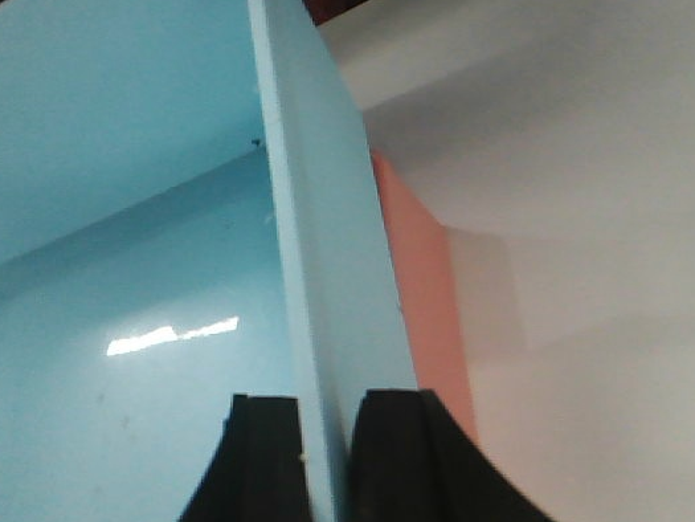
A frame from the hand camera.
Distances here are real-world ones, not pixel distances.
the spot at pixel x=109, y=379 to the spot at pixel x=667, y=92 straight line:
336 millimeters.
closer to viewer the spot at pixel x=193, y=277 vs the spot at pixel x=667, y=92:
The spot at pixel x=193, y=277.
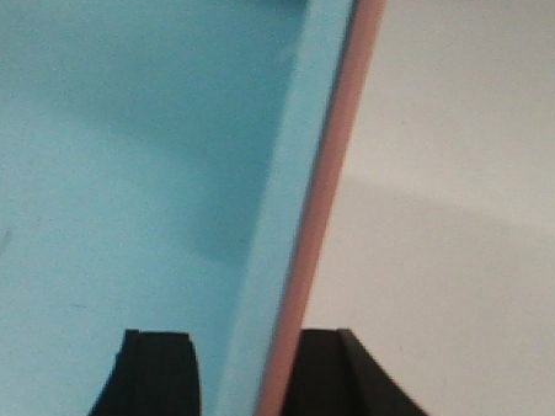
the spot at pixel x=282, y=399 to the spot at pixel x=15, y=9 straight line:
165 millimeters.
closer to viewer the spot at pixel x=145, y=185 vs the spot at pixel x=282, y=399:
The spot at pixel x=282, y=399.
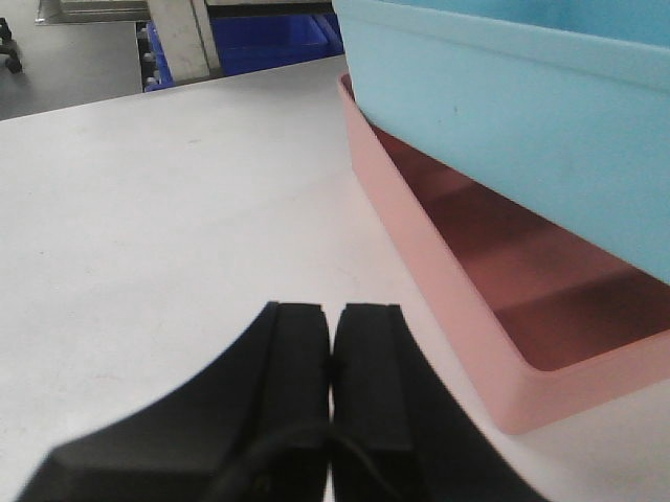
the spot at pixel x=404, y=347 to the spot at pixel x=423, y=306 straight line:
318 millimeters.
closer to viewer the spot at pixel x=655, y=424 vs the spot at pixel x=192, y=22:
The spot at pixel x=655, y=424.
